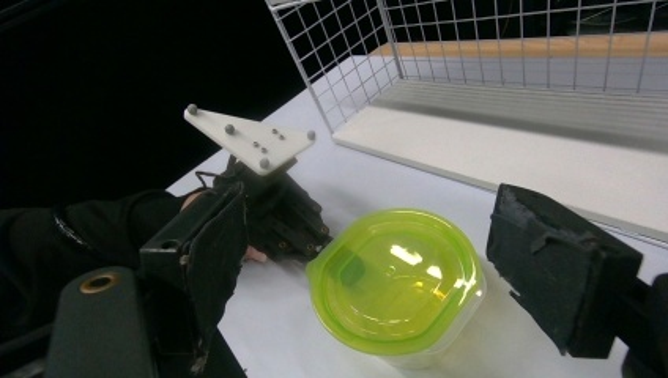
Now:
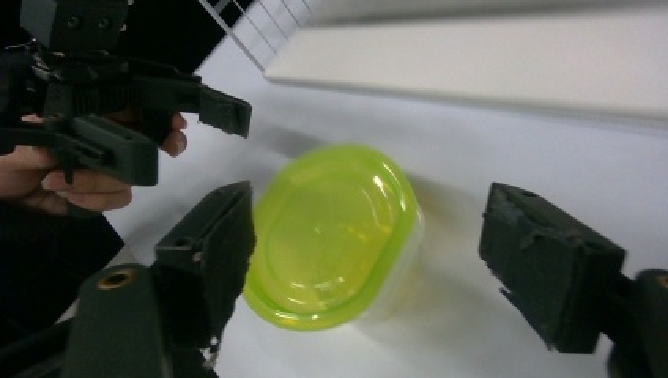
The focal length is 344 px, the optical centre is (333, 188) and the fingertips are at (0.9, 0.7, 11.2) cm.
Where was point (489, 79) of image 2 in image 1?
[539, 182]
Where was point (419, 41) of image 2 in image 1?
[478, 138]
